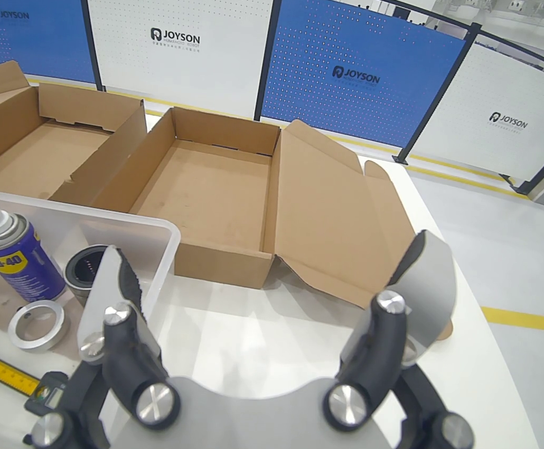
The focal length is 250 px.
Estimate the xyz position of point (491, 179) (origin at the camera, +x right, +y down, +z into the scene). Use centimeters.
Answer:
(224.3, -45.6, 261.6)

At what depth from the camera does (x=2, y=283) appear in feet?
0.797

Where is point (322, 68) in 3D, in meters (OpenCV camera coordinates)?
(0.418, -1.266, 2.097)

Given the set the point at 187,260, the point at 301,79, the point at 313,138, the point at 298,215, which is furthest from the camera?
the point at 301,79

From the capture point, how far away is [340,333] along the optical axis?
29.5cm

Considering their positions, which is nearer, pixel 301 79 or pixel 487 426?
pixel 487 426

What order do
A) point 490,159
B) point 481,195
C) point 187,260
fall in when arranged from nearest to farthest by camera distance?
point 187,260, point 481,195, point 490,159

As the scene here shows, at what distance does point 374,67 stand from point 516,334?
2040 millimetres

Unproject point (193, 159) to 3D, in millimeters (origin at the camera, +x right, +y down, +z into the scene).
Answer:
(-147, -122, 470)

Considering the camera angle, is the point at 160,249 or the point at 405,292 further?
the point at 160,249

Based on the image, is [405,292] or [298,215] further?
[298,215]

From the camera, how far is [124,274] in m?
0.092

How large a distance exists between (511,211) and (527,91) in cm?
99.4

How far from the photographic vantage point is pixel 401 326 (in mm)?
75

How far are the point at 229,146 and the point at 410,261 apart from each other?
1.572 ft

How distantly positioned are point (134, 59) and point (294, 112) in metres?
1.466

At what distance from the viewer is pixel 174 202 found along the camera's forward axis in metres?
0.384

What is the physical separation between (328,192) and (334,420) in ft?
1.252

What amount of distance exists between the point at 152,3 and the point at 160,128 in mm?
2167

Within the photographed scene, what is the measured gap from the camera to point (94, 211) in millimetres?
225

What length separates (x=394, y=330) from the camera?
7.3cm

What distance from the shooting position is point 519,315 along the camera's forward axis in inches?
55.05

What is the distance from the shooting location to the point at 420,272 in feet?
0.279
